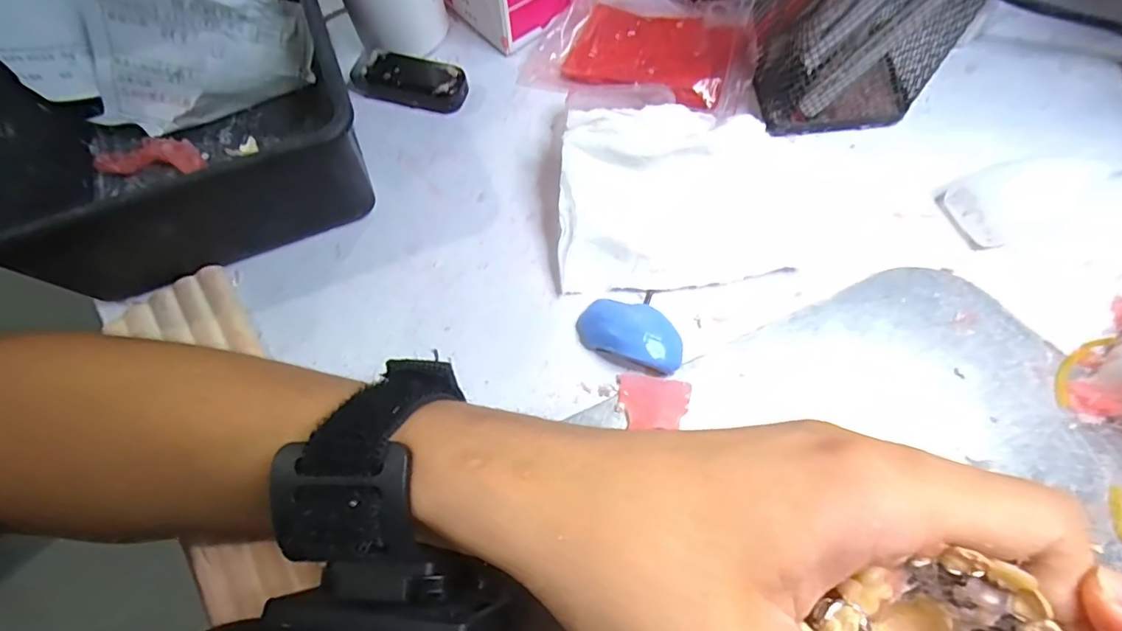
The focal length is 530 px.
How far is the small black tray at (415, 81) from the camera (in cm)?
28.5
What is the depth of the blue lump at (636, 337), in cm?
22.4
